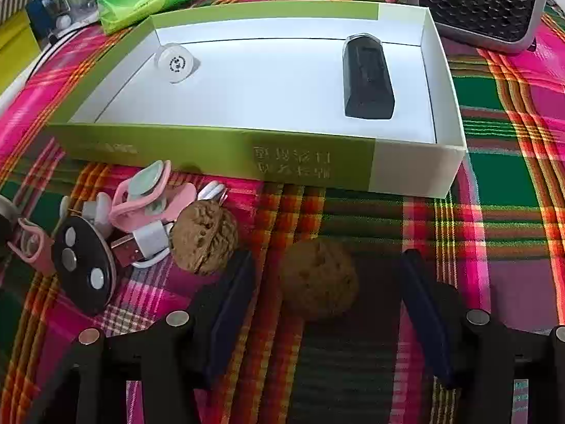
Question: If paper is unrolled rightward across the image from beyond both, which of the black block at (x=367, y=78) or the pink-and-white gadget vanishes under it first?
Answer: the pink-and-white gadget

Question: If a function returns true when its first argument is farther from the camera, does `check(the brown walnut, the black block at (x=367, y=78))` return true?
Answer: no

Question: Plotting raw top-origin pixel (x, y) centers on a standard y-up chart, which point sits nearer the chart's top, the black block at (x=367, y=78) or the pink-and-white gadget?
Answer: the pink-and-white gadget

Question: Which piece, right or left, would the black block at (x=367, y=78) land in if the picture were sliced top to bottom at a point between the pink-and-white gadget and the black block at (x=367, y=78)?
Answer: right

